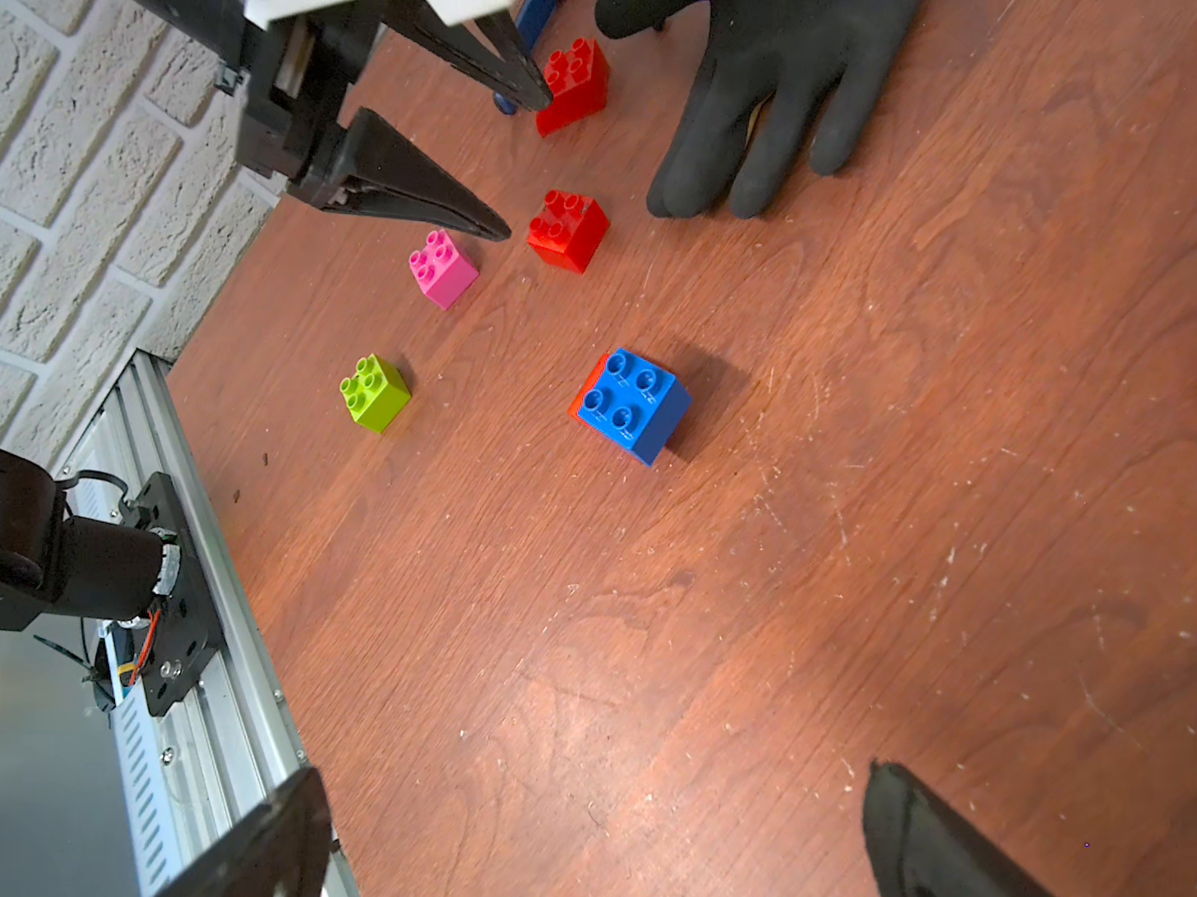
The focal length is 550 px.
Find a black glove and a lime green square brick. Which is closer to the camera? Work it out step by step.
Black glove: at (779, 46), depth: about 24.8 cm
Lime green square brick: at (374, 392), depth: about 33.0 cm
Comparison: 24.8 < 33.0
Closer to the camera: black glove
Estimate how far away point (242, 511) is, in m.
0.402
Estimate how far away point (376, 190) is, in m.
0.235
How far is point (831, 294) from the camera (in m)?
0.224
